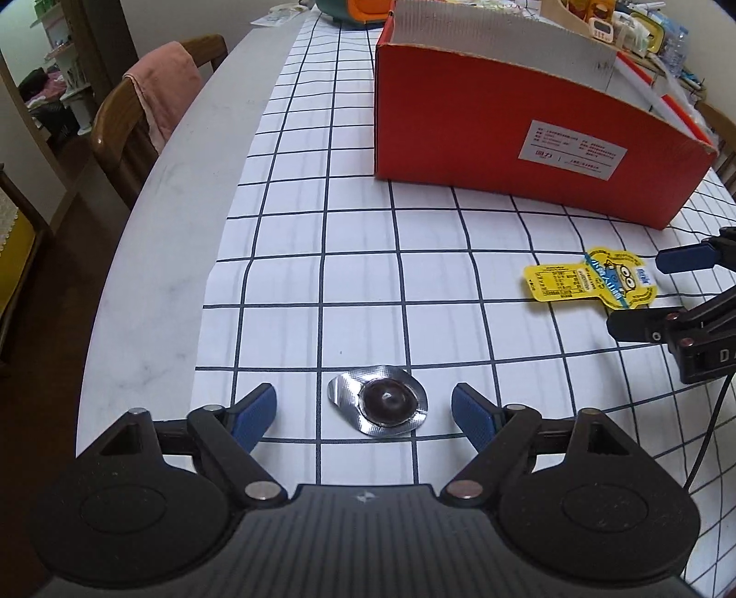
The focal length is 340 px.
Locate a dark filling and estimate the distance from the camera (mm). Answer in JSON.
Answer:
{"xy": [379, 405], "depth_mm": 159}

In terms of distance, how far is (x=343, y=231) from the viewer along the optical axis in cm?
22.4

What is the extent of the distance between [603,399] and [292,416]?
0.179 meters

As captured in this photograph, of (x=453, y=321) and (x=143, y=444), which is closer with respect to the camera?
(x=143, y=444)

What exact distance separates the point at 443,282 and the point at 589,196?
15.1 centimetres

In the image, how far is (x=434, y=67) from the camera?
0.522ft

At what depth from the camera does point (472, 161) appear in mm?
219

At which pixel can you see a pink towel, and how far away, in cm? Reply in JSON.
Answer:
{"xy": [156, 101], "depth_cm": 45.6}

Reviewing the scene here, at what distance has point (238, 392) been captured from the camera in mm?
173

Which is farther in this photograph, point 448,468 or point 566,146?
point 566,146

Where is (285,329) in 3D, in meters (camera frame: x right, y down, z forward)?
(-0.044, 0.013, 0.191)

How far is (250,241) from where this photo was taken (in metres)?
0.223

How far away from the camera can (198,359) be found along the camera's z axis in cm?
18.3

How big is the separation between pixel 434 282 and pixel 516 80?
13.5cm

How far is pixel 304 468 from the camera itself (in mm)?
154

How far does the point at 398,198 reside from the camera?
0.239m

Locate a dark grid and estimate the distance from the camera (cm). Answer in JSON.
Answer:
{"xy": [359, 257], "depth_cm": 21.4}

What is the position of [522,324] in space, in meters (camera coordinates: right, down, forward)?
(0.094, 0.011, 0.189)

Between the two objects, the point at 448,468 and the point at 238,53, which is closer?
the point at 448,468

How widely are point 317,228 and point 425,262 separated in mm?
75
